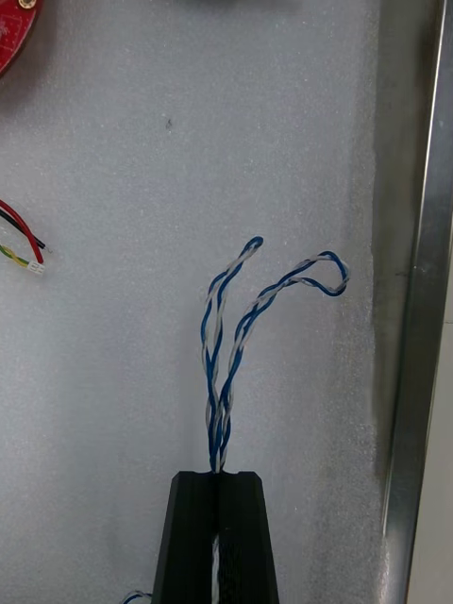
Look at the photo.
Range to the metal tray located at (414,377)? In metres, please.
0.140 metres
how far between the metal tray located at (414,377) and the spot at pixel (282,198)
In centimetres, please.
8.4 centimetres
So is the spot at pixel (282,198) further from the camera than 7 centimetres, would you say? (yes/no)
Yes
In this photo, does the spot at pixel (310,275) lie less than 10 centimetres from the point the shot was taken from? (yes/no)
No
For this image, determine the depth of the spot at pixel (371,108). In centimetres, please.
13.3 centimetres
